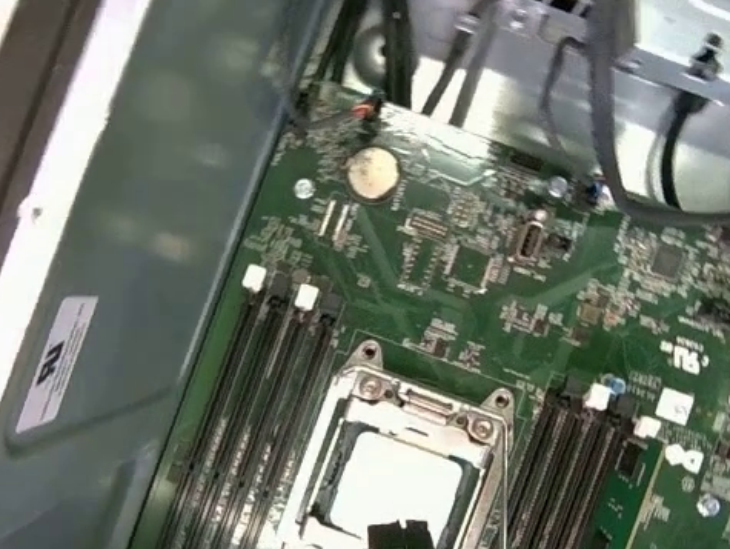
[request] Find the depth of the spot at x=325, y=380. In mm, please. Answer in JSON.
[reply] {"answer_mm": 238}
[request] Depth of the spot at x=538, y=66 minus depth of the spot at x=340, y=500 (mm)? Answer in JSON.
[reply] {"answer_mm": 35}
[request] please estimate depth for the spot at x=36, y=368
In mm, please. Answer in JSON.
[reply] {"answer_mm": 122}
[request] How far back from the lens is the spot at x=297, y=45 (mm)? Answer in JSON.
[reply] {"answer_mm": 231}
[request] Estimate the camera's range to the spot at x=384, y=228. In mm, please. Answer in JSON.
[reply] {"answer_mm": 244}
